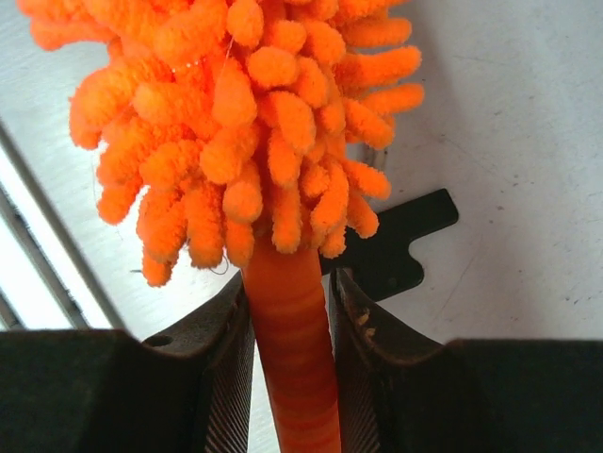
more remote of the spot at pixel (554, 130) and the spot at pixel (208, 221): the spot at pixel (554, 130)
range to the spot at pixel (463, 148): 8.3 in
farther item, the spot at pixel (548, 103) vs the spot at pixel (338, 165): the spot at pixel (548, 103)
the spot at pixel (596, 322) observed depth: 9.2 in
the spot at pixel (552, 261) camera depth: 8.9 in
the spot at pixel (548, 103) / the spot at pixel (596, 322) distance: 5.5 in
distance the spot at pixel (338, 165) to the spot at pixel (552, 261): 7.7 in
